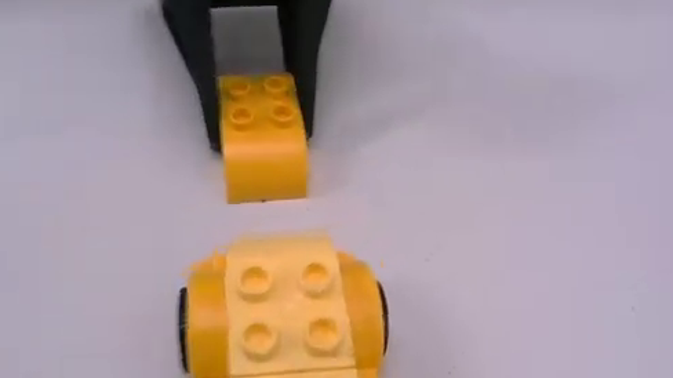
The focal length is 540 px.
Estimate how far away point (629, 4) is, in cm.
30.3
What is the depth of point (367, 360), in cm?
15.1
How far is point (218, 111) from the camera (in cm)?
21.1
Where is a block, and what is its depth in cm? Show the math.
Pixel: (261, 116)
Opposite edges: (223, 140), (305, 133)
Span in pixels = sqrt((305 - 223)^2 + (140 - 133)^2) = 82 px
True span ≈ 3.1 cm
Distance from the camera = focal length * true span / span in pixels = 540 * 3.1 / 82 = 20.4 cm
